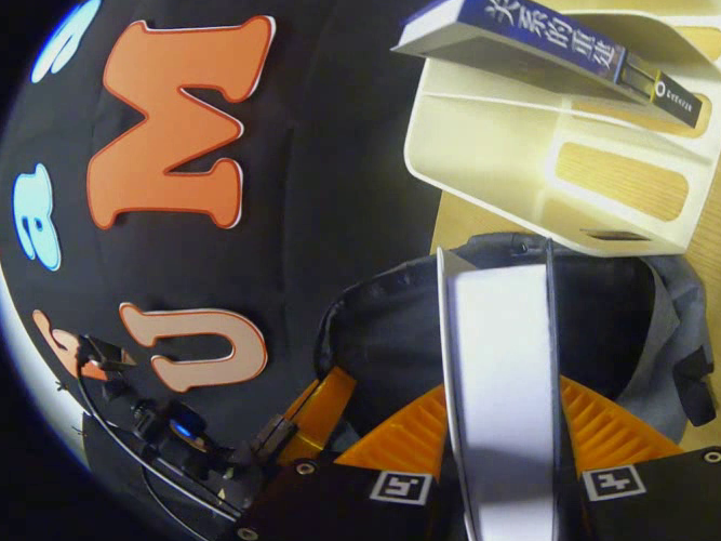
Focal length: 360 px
checking depth order, the surface at (292,24) or the surface at (561,192) nearer the camera?
The surface at (561,192).
Depth reading at the surface at (692,265)? Roughly is fine.
7 inches.
how far is the surface at (582,203) from the surface at (269,298) in real life
Roughly is fine.
22 inches.
How far away from the viewer does the surface at (582,203) sit? Roughly is fine.
12 inches.
please estimate depth for the surface at (269,298)
Roughly is fine.
26 inches.
The surface at (249,228) vs the surface at (629,194): is the first one farther from the camera? (Y/N)
Y.
